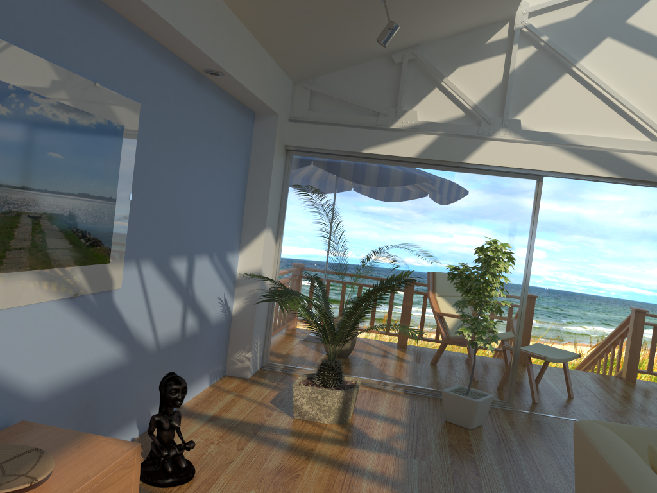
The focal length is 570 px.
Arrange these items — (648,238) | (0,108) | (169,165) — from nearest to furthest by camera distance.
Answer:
(0,108)
(169,165)
(648,238)

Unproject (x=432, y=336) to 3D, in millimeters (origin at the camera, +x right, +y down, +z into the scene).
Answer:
(900, 778, 4913)

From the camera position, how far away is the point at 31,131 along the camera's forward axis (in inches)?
83.2

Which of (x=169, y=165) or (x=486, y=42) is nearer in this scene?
(x=169, y=165)

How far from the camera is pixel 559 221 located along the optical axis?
10919 mm

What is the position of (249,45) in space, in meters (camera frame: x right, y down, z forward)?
(-0.52, -1.32, 3.76)

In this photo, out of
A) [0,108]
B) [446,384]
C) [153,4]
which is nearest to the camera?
[0,108]

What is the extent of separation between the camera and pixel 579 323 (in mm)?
10842

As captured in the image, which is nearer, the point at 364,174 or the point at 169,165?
the point at 169,165

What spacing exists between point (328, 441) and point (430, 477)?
680mm

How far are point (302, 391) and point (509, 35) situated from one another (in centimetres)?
333

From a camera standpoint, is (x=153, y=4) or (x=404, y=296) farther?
(x=404, y=296)

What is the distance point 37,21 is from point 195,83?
4.70 feet

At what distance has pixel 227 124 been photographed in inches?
161

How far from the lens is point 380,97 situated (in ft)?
16.1

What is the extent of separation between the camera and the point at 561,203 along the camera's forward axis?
430 inches

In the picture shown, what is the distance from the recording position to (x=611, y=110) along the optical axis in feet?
15.1

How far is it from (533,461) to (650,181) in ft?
7.94

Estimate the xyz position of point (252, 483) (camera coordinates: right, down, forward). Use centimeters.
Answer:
(-39, 121, 291)

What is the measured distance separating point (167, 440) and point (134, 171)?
54.1 inches

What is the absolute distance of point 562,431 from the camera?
4.36 meters

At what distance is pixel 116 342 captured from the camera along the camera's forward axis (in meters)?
2.94

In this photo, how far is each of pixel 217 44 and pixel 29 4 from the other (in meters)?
1.31
